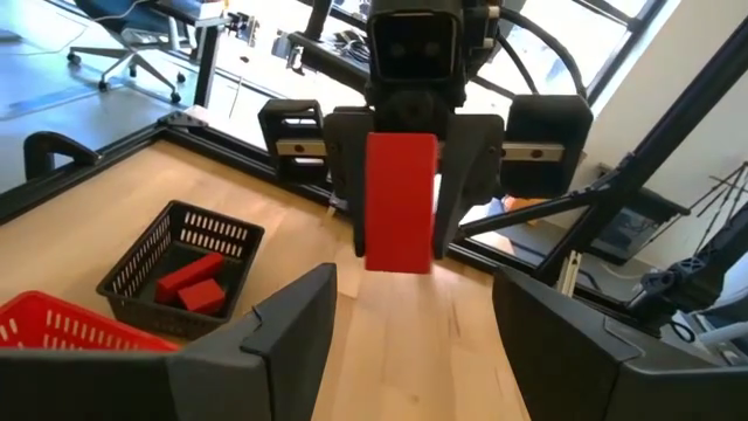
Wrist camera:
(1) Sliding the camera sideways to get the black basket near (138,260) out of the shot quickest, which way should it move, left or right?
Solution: Right
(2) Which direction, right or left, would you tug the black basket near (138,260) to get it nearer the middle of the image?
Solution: Right
